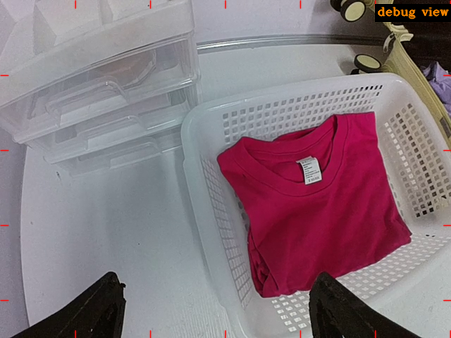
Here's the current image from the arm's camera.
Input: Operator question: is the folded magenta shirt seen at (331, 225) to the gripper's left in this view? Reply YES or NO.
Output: NO
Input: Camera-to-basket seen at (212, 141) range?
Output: It's 11.2 inches away.
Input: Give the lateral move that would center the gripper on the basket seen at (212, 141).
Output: About 0.3 inches to the left, I think.
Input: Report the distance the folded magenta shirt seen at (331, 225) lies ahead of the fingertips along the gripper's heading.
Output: 6.1 inches.
